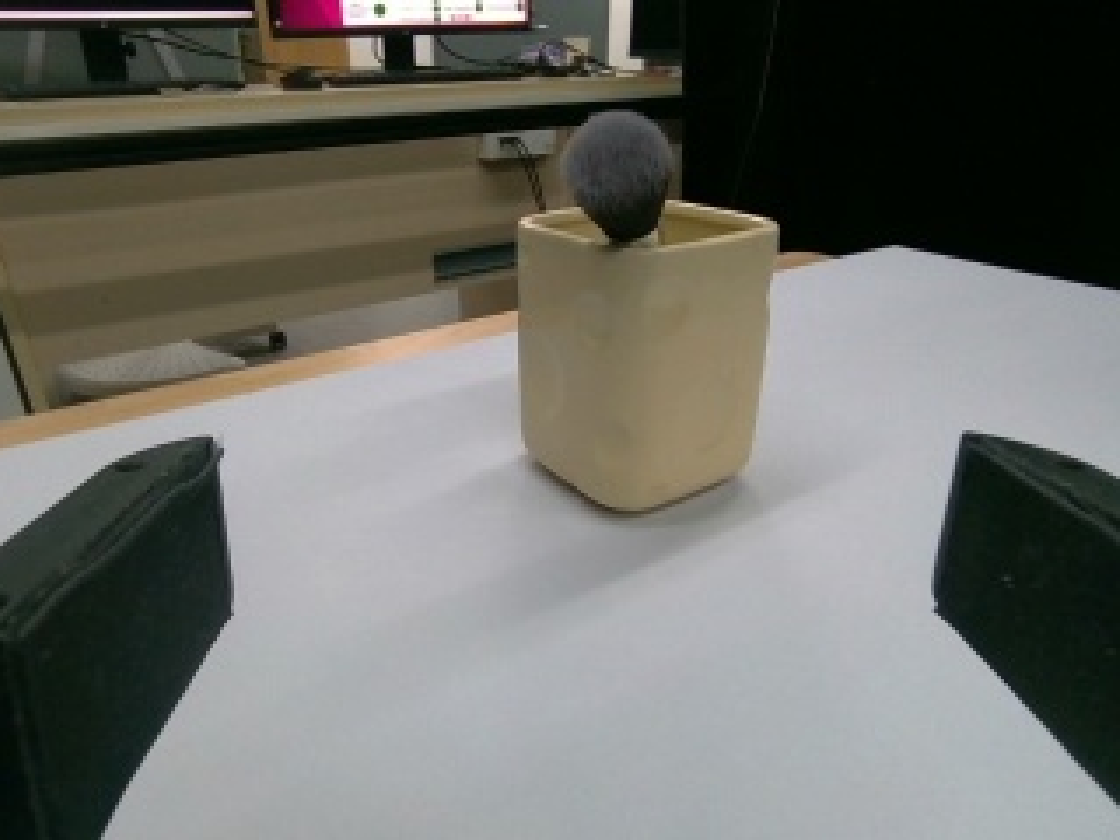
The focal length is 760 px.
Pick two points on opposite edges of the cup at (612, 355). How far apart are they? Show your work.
Physical size ≈ 9.5 cm
Opposite edges: (523, 355), (761, 355)
Apparent size = 761 − 523 = 238 px
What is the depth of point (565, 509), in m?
0.315
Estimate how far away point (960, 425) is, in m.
0.374
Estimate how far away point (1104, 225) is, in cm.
112.0
